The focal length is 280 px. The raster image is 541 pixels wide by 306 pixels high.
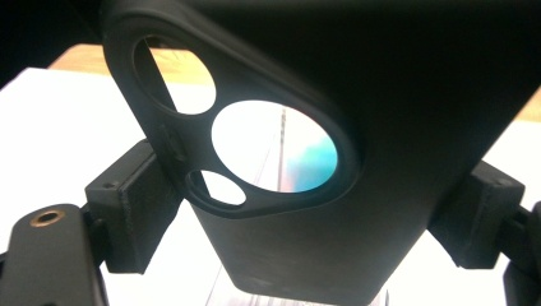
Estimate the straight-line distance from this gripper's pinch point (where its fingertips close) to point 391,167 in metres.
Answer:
0.051

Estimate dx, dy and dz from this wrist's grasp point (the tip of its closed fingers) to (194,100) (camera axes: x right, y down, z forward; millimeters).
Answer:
(-114, -80, 273)

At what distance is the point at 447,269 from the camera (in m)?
0.207

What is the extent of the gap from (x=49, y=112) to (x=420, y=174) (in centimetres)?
54.0

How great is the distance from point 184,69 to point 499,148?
0.441 metres

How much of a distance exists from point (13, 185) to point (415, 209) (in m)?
0.468

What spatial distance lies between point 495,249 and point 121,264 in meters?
0.100

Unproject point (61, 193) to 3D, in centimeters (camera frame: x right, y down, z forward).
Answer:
(-25.3, 4.9, 33.4)

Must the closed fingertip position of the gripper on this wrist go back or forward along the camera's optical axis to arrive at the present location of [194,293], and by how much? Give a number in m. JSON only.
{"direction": "forward", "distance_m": 0.126}

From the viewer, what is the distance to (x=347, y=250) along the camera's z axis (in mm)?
92

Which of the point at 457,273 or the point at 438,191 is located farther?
the point at 457,273

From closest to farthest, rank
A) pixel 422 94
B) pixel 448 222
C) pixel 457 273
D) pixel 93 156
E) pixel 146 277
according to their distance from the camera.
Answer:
pixel 422 94, pixel 448 222, pixel 457 273, pixel 146 277, pixel 93 156

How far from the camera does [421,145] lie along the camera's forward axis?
60mm

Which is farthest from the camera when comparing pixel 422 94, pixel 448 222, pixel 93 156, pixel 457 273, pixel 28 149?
pixel 28 149

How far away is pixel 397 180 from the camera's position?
0.068 meters

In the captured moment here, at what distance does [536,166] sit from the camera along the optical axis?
0.249 metres

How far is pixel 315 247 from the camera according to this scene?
0.307 ft

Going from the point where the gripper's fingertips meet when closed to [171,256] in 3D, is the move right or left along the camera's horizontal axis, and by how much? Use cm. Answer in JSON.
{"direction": "left", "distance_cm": 10.2}

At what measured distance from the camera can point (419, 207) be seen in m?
0.073

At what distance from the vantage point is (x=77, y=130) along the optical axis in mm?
397

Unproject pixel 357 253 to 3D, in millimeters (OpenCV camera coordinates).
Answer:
(29, 33, 91)

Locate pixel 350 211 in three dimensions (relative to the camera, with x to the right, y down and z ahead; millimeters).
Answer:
(23, 16, 78)

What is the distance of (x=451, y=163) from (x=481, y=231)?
23mm

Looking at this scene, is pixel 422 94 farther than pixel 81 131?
No

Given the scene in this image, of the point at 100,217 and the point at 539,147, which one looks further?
the point at 539,147

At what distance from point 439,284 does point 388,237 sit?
0.541 ft

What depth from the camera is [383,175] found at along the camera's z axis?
0.068 m
